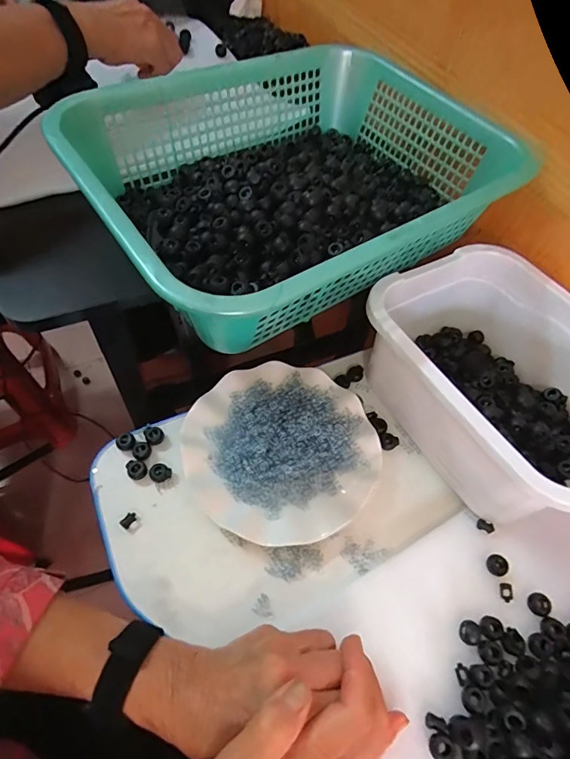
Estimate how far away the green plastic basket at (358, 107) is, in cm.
41.7
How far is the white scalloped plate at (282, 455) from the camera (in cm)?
41.4
